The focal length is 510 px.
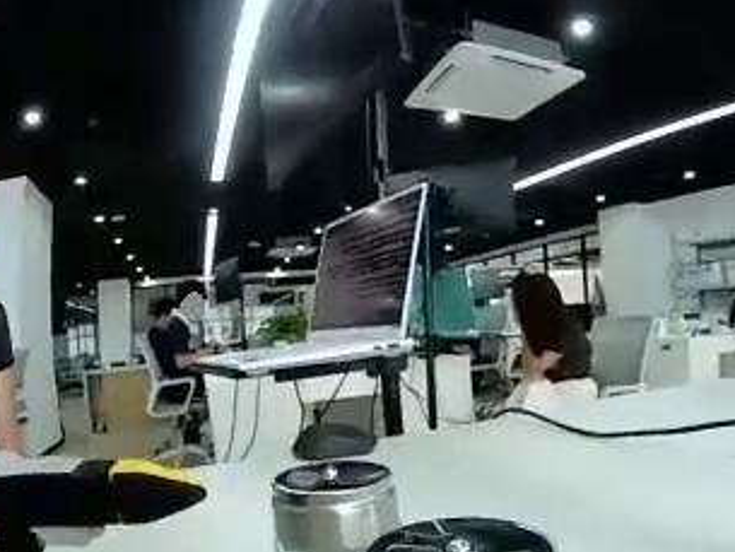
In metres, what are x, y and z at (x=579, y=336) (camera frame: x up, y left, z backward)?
(-0.252, -0.941, -2.120)

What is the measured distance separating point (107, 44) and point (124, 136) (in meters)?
1.387

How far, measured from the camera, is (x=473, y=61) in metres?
2.859

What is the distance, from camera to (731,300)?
4.351 metres

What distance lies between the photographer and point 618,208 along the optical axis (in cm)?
536.8

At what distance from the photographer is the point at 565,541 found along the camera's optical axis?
0.263 meters

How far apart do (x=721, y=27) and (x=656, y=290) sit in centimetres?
314.9

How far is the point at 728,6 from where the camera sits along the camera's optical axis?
2374 millimetres

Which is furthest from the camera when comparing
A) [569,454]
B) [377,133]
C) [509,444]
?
[377,133]

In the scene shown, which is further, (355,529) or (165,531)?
(165,531)

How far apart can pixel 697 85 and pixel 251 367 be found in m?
4.348

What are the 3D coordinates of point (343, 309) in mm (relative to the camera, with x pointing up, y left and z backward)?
(-58, 42, -886)

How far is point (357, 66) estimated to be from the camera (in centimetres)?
72.4

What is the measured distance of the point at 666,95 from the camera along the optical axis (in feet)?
12.033

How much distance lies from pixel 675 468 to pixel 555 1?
3.235 m

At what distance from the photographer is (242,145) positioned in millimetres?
4762

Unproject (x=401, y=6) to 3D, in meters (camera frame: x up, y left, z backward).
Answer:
(0.368, -0.028, -0.621)

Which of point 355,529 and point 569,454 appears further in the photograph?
point 569,454

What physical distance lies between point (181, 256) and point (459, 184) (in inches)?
203.07

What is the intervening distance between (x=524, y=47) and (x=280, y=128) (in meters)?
2.352

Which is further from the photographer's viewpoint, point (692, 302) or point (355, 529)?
point (692, 302)

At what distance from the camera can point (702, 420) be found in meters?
0.544

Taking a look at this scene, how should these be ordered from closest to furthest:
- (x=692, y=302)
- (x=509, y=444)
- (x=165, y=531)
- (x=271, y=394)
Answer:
(x=165, y=531) < (x=509, y=444) < (x=271, y=394) < (x=692, y=302)
